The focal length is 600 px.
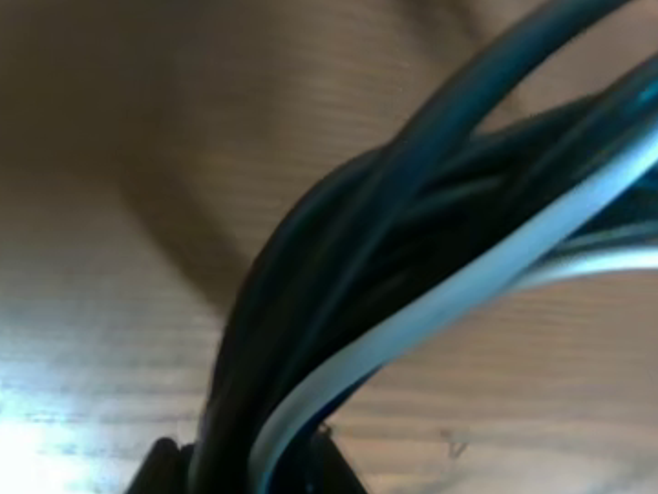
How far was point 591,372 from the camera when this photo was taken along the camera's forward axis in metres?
0.251

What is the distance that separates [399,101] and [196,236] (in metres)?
0.079

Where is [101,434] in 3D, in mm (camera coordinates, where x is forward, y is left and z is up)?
(158, 64, -53)

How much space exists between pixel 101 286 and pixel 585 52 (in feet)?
0.621

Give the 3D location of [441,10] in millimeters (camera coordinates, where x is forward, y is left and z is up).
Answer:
(198, -35, 77)

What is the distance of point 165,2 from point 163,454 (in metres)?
0.124

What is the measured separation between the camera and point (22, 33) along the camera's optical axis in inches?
5.45

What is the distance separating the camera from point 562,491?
0.821 ft

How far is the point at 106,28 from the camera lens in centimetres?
14.8

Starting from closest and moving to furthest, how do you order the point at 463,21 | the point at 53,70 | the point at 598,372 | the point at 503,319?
the point at 53,70, the point at 463,21, the point at 503,319, the point at 598,372

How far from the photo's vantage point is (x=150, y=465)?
74mm

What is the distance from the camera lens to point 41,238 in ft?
0.477

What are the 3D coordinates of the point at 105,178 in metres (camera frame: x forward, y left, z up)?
(0.152, 0.060, 0.018)

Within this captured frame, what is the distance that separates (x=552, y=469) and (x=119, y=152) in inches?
8.05

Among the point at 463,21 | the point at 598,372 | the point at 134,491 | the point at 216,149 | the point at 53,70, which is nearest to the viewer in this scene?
the point at 134,491

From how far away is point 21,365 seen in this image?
0.479 ft

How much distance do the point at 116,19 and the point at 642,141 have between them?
0.412 feet

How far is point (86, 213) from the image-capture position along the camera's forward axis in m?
0.150

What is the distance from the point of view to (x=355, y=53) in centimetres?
18.5

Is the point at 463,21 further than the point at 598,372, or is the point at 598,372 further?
the point at 598,372

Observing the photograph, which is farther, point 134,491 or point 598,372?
point 598,372

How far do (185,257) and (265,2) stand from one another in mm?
76

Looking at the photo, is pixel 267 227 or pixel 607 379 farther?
pixel 607 379
